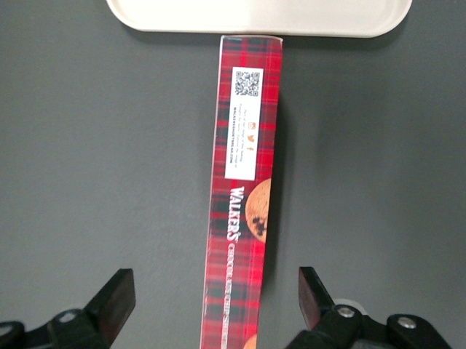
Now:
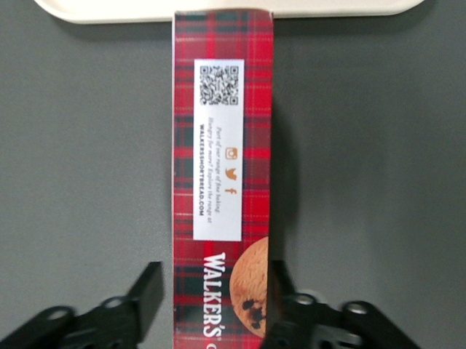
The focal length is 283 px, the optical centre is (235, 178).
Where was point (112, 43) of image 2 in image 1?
[164, 46]
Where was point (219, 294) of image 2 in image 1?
[238, 212]
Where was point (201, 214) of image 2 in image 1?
[230, 162]
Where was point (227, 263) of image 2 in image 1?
[245, 193]
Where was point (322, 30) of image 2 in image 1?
[318, 45]
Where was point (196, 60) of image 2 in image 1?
[234, 67]
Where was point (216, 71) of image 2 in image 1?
[246, 75]
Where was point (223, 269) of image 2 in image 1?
[242, 197]
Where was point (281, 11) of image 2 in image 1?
[289, 31]
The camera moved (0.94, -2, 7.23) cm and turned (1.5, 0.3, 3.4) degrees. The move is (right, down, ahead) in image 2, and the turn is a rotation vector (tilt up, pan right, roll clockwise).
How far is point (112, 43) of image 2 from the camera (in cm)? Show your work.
Match in image 1: (164, 46)
Lens distortion: small
With the camera's turn undone = (164, 46) rotated by (-1.5, -0.3, -3.4) degrees = (156, 59)
Disparity in x = 156 - 112 = 44 px
Pixels from centre = 156 - 235 = -79 px
Depth = (focal length * move right - pixels from centre * move ahead) / disparity = (283 * 0.94 - (-79) * 7.23) / 44 = (266.02 - (-571.17)) / 44 = 837.19 / 44 = 19.0 cm
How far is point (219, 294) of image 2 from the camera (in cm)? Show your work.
Match in image 1: (238, 212)
Lens distortion: small
With the camera's turn undone = (238, 212) rotated by (-1.5, -0.3, -3.4) degrees = (239, 219)
Disparity in y = 219 - 294 = -75 px
Pixels from centre = 219 - 178 = 41 px
Depth = (focal length * move down - pixels from centre * move ahead) / disparity = (283 * (-2) - 41 * 7.23) / (-75) = (-566 - 296.43) / (-75) = -862.43 / (-75) = 11.5 cm
